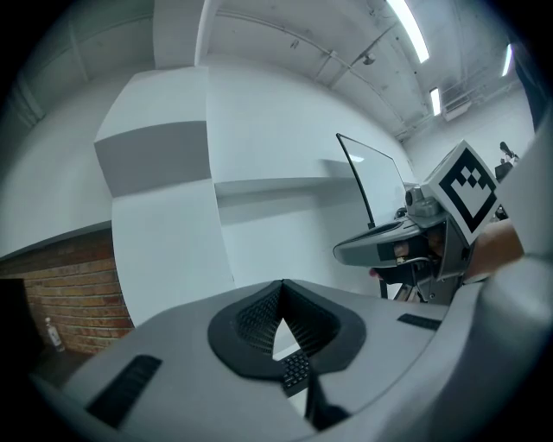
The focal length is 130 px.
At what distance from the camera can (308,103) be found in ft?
3.15

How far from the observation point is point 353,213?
1.02 metres

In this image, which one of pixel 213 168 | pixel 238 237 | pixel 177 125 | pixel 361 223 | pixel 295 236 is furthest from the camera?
pixel 361 223

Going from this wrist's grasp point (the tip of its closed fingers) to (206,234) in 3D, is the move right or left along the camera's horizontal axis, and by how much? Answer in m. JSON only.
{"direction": "left", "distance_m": 0.253}

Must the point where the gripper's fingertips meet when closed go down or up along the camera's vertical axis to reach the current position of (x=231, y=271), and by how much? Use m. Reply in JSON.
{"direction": "down", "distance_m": 0.129}

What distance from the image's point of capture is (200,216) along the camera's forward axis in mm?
418

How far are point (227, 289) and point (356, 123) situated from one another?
6.754ft

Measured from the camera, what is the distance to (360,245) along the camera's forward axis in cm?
12.5

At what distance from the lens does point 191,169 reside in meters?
0.41

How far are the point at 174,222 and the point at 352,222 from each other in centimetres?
115.2

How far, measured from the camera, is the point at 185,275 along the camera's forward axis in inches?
13.88

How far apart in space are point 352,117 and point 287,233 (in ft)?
5.74

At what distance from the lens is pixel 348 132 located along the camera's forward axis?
43.02 inches

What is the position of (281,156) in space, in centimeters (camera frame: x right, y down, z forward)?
(1.4, -32.8, 65.5)

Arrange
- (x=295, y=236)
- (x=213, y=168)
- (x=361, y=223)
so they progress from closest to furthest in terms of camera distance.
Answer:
(x=213, y=168)
(x=295, y=236)
(x=361, y=223)

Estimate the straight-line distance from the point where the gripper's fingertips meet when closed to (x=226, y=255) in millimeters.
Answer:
370

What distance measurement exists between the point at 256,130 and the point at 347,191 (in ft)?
2.88

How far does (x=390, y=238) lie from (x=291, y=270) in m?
0.66

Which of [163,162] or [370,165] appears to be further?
[370,165]

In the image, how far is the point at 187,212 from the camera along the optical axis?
0.40m

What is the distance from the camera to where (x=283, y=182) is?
690 millimetres

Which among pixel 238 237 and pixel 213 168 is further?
pixel 238 237

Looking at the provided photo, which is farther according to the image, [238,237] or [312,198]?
[312,198]

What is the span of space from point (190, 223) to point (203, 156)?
0.24 meters

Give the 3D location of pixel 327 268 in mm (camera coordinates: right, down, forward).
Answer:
(318, 334, 797)

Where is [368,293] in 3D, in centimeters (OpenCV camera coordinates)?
(77.3, 64.6, 90.1)

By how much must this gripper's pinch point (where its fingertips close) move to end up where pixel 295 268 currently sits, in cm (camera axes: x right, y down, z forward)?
(8.6, 23.8, 60.5)
